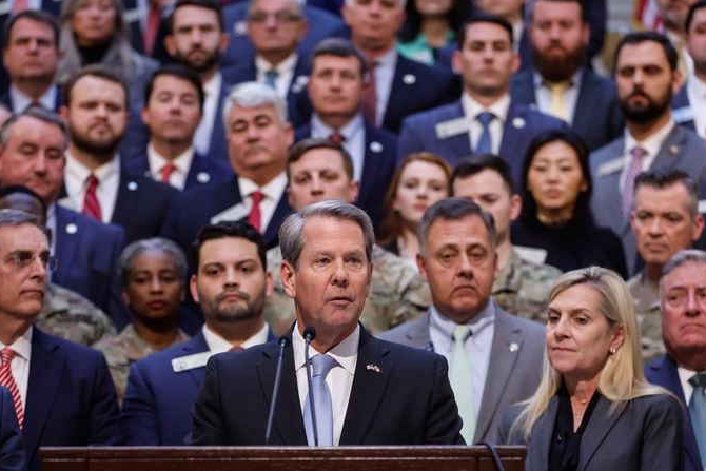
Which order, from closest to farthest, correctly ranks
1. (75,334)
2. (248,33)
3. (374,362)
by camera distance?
(374,362)
(75,334)
(248,33)

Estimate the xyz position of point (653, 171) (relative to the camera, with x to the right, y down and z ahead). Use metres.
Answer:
(1.35, -0.29, 13.10)

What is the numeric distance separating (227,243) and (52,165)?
2325 mm

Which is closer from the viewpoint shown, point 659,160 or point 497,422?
point 497,422

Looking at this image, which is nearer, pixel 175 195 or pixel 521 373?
pixel 521 373

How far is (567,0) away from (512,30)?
1.17ft

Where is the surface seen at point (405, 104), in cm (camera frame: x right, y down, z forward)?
(30, -76, 1691)

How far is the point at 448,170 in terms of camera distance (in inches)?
545

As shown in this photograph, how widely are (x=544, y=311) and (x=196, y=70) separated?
18.5 feet

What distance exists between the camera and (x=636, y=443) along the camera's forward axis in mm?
9283

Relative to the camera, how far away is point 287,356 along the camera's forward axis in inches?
322

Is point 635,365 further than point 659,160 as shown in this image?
No

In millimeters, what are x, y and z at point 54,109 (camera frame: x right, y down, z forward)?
(-1752, -742, 17105)

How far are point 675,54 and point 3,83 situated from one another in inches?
187

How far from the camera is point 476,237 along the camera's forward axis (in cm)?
1116

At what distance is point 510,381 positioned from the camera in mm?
10704

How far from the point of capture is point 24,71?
660 inches

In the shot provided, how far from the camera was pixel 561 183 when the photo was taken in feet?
44.5

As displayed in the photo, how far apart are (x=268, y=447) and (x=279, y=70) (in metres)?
11.0

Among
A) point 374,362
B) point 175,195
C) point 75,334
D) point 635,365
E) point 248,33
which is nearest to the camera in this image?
point 374,362

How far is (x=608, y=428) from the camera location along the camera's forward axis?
937cm

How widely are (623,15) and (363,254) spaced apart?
15.7 m

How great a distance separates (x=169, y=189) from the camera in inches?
586
